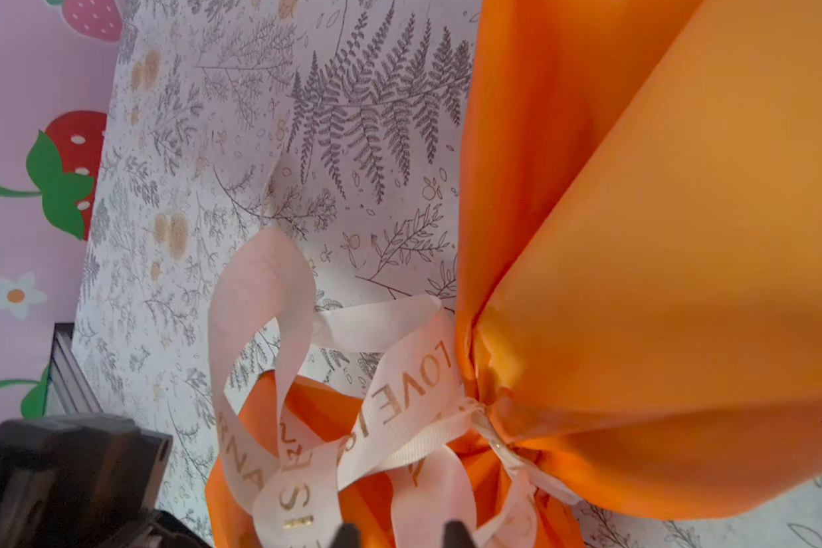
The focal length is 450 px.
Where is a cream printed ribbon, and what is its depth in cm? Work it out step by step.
Pixel: (419, 411)
Endpoints: (256, 534), (463, 388)
Apparent size = sqrt((463 - 256)^2 + (534 - 388)^2) = 253 px
True size ≈ 7.5 cm
Depth = focal length * true size / apparent size = 450 * 7.5 / 253 = 13.3 cm
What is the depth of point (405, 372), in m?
0.137
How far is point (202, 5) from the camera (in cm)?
39.0
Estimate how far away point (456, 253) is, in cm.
21.2
